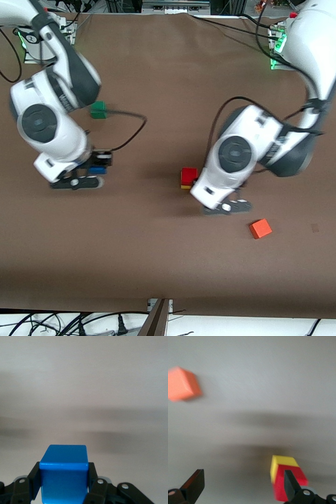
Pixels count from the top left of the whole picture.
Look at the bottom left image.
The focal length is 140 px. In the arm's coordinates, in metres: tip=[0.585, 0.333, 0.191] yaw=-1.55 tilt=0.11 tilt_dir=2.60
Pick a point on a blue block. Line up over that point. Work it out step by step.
Blue block: at (64, 472)
Where the gripper would land: (66, 469)
Offset right in the picture ≈ 0.001 m
Offset up in the picture ≈ 0.012 m, after correcting for the viewing angle (in raw pixels, the point is below the landing spot)
Picture right, in the arm's axes = (cos(yaw), sin(yaw)) = (cos(-1.55), sin(-1.55)) = (0.021, -1.000)
Picture up, in the arm's axes = (-sin(yaw), cos(yaw)) = (1.000, 0.021)
Move = offset right * picture right + offset up * picture up = 0.001 * (0.021, -1.000) + 0.012 * (1.000, 0.021) = (0.012, -0.001) m
Target = tip + move = (0.585, 0.333) + (0.012, -0.001) = (0.597, 0.332) m
Distance to move = sqrt(0.012^2 + (-0.001)^2) = 0.012 m
Lined up before moving (within 0.02 m)? 0.012 < 0.02, so yes
